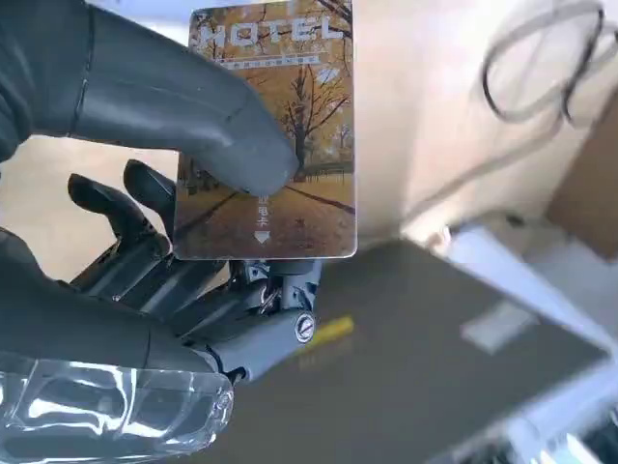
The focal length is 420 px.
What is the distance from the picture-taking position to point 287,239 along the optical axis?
4.85 inches

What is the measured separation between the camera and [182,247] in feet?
0.42

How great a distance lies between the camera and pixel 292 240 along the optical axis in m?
0.12

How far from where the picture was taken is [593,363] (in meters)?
0.37

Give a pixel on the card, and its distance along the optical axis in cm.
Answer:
[313, 215], 12.3 cm

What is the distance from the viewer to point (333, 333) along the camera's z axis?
0.42 metres

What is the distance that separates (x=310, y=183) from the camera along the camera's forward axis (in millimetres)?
122

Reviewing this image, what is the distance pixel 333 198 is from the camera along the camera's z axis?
0.12 meters
